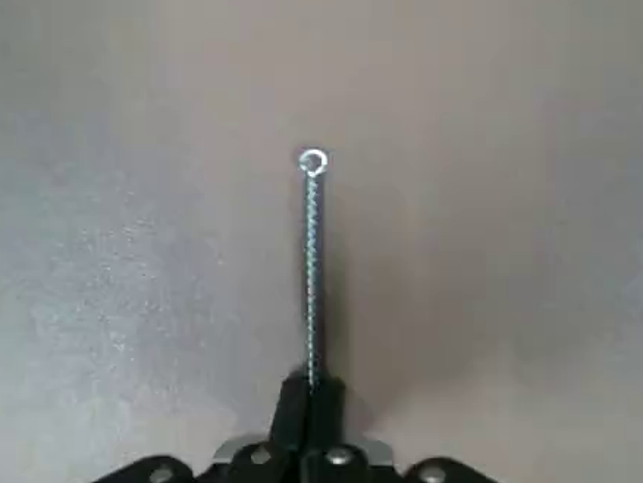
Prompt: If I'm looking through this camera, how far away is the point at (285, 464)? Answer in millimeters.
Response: 112 mm.

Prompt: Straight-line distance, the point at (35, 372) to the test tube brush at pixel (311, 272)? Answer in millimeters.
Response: 86 mm.

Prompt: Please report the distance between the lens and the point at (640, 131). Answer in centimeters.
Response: 13.2 cm.

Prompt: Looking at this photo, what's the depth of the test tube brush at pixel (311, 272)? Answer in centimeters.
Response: 15.0 cm.

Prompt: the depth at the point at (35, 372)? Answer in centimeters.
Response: 16.8 cm.

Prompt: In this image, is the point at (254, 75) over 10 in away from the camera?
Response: No.

